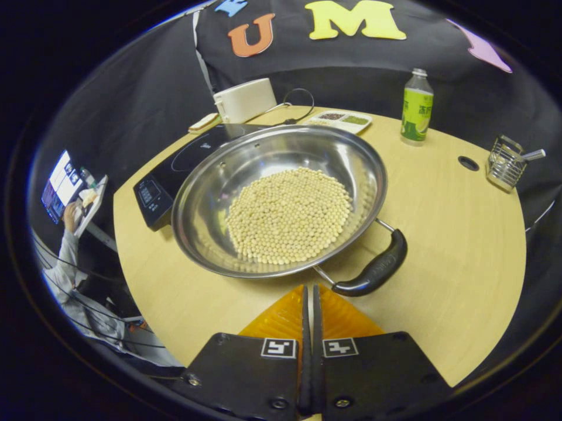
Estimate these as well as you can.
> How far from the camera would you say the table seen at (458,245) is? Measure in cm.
About 16.0 cm
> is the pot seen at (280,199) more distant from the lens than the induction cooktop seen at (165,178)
Nope
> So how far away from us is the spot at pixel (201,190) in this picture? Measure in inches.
About 10.7 in
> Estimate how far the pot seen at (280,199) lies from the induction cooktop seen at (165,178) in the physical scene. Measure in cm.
About 27.9 cm
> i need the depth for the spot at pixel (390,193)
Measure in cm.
About 25.4 cm
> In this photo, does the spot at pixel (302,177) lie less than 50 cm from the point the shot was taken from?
Yep
